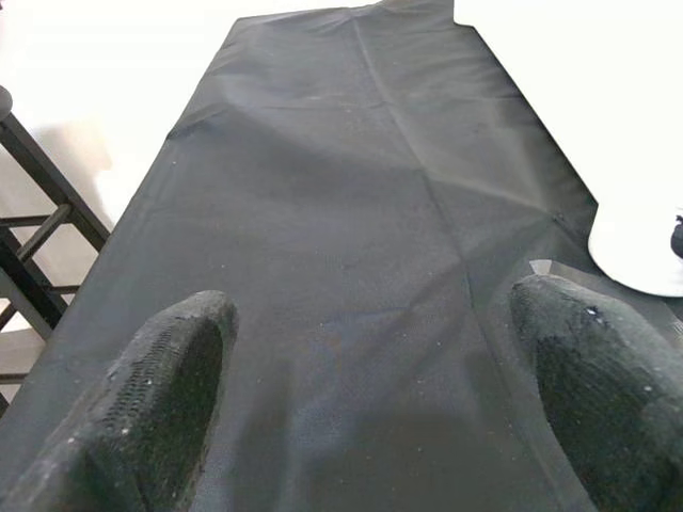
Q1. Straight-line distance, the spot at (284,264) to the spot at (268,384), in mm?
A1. 74mm

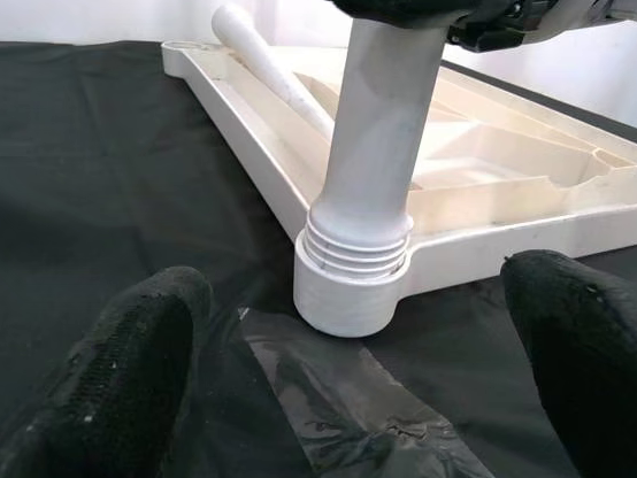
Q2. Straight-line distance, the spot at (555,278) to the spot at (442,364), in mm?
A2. 138mm

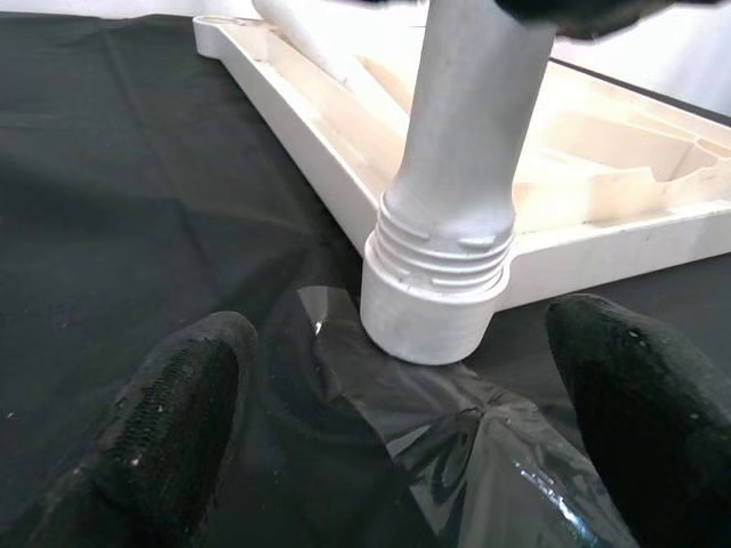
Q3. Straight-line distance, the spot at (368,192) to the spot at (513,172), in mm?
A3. 77mm

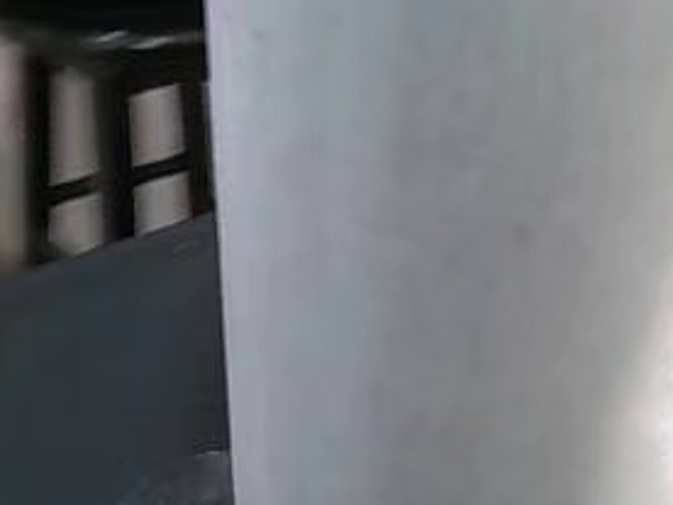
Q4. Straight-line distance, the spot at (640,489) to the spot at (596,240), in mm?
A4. 17mm

